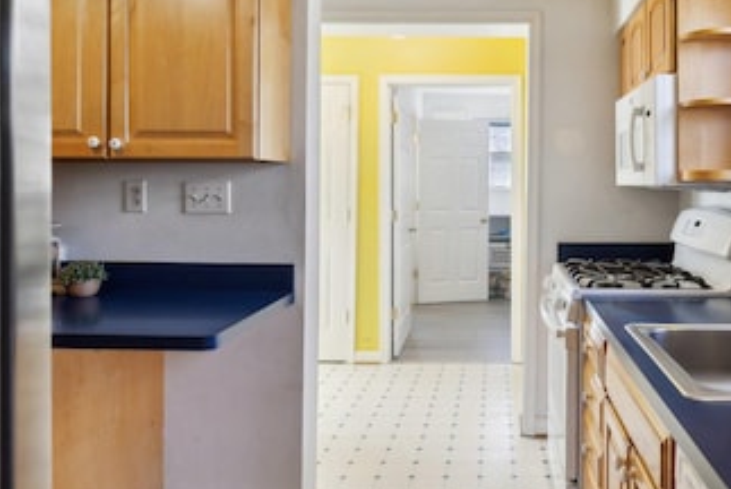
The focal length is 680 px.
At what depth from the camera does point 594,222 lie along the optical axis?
3.23m

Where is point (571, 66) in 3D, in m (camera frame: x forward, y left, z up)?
(3.21, -1.03, 0.89)

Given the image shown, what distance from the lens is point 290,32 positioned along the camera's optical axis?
2437 mm

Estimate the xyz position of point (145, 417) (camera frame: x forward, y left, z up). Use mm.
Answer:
(2548, 720, -584)

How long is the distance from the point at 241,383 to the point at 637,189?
201 centimetres

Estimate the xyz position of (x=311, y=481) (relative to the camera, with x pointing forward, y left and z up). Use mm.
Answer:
(2610, 175, -856)

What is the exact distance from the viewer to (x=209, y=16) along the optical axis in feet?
7.30

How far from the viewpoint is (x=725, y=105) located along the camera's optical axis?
2.12m

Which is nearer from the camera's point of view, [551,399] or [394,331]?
[551,399]

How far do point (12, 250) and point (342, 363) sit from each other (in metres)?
4.22

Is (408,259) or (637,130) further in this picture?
(408,259)

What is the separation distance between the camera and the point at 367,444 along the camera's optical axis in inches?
134

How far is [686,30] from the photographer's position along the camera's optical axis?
213 centimetres

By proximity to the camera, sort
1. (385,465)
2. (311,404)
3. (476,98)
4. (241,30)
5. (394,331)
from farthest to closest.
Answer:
(476,98) > (394,331) > (385,465) > (311,404) > (241,30)

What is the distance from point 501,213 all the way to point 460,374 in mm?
3569

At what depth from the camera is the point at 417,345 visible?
5393 millimetres

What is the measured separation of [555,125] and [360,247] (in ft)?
6.62

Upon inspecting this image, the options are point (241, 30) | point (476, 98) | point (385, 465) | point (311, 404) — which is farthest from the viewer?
point (476, 98)

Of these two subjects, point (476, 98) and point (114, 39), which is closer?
point (114, 39)

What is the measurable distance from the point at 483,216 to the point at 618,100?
4115 mm

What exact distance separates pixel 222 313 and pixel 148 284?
0.63 metres

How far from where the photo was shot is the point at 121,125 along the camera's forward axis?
230 cm

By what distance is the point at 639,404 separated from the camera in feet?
4.51
